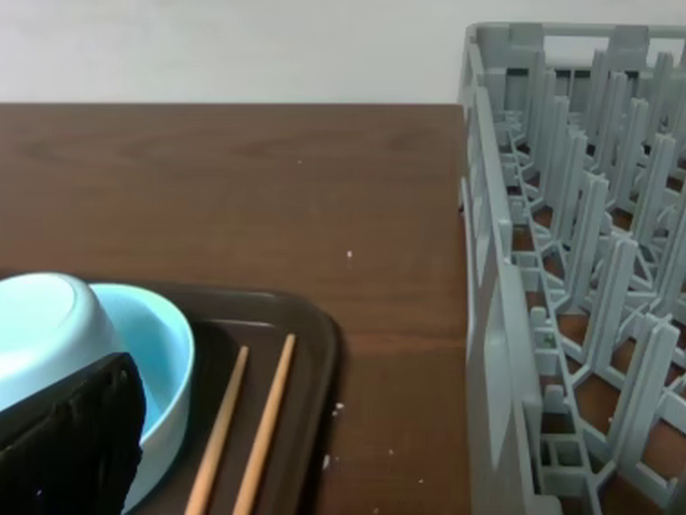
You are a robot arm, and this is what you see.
Query: With 12 o'clock as straight ahead, which is closer to the direction of the white cup for a viewer at the camera looking where it looks: 3 o'clock or 9 o'clock?
Result: 9 o'clock
Query: To get the white cup centred in the shot as soon as possible, should the camera turn left or right?
Result: left
